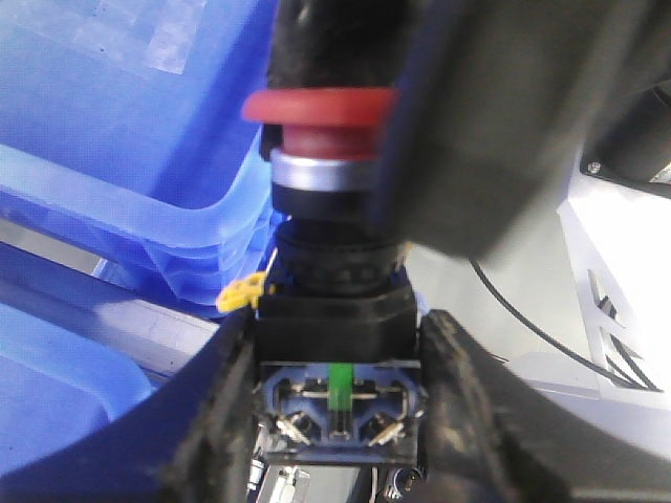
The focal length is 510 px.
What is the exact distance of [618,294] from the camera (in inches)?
16.73

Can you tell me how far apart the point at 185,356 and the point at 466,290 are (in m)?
0.999

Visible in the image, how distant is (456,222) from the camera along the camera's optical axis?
2.84 inches

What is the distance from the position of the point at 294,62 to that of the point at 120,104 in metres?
0.320

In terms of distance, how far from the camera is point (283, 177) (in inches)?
3.89

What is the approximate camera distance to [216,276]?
25.8 centimetres

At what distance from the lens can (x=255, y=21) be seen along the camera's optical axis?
0.430 metres

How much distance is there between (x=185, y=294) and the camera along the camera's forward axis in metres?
0.300

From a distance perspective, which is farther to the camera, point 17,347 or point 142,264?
point 142,264

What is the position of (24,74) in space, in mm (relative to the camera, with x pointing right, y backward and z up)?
(-225, -374, 111)

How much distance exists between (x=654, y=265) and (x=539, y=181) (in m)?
0.422

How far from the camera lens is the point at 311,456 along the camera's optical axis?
107 millimetres

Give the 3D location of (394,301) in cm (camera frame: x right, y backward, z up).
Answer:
(1.2, -10.6, -1.5)

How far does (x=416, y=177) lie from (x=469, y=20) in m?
0.020

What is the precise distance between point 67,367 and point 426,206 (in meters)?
0.145

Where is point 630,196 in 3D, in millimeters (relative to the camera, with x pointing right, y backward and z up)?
(245, -432, 26)

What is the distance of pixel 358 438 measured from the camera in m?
0.107

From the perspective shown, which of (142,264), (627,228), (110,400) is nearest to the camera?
(110,400)

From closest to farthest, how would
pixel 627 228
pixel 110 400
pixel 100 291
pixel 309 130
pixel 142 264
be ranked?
pixel 309 130 → pixel 110 400 → pixel 142 264 → pixel 100 291 → pixel 627 228

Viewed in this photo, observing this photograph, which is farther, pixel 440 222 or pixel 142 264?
pixel 142 264

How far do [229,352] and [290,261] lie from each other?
0.074ft

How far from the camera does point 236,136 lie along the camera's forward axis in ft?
1.272

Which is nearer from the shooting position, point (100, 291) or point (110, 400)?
point (110, 400)
